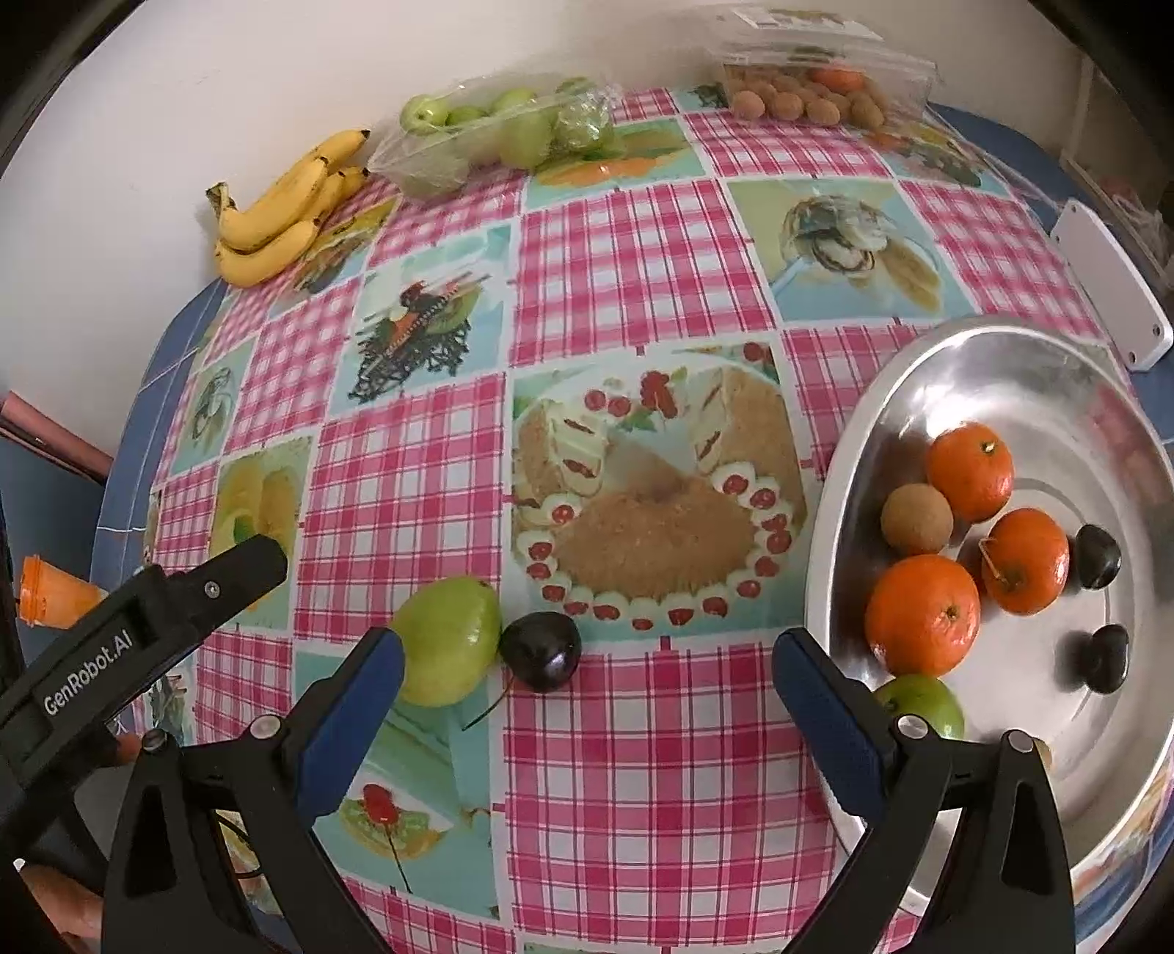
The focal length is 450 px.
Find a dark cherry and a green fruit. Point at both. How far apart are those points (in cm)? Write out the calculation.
Dark cherry: at (541, 650), depth ≈ 14.2 cm
Green fruit: at (927, 705), depth ≈ 8.4 cm
Gap across the image ≈ 10.5 cm
Depth gap = 14.2 - 8.4 = 5.8 cm
Distance = sqrt(gap across the image^2 + depth gap^2) = sqrt(10.5^2 + 5.8^2) = 12.0 cm
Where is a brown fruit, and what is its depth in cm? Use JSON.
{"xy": [916, 519], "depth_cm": 11.8}
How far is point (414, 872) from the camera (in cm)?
13.9
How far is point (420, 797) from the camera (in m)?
0.151
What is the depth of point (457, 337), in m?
0.222
